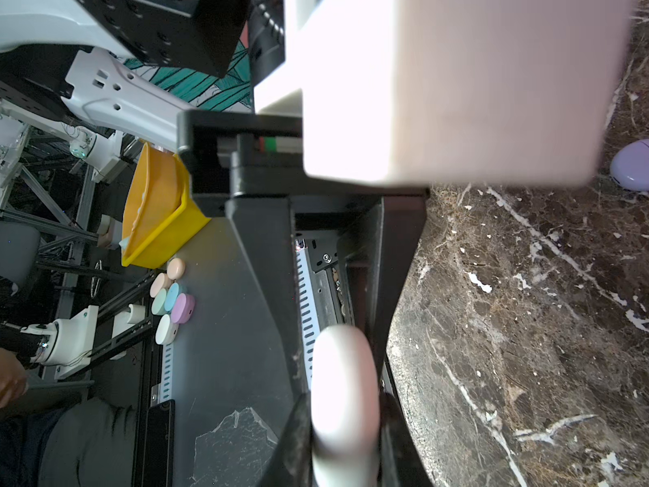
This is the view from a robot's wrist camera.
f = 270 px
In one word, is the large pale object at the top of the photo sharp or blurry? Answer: Blurry
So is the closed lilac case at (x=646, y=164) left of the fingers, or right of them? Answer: right
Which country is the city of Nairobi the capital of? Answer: Nairobi is the capital of Kenya.
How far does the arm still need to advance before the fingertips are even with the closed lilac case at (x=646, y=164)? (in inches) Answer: 8.2 inches
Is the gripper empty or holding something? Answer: The gripper is holding a white, rounded object between its fingers.
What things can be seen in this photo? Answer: There is a black gripper holding a white rounded object, a yellow bin, several small pastel-coloured objects, white robot arms and a brown marbled surface.
